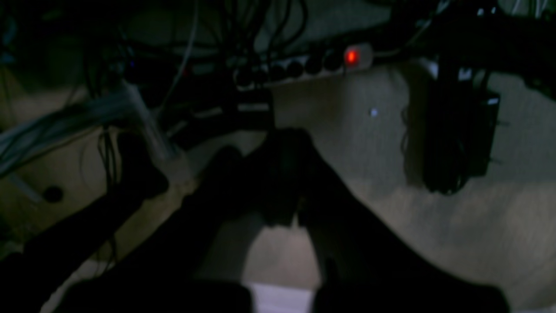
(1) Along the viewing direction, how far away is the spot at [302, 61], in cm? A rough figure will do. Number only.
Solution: 50
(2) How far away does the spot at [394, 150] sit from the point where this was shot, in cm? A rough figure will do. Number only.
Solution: 62
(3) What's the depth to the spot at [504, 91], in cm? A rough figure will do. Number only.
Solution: 50
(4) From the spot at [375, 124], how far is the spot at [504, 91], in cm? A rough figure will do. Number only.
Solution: 27
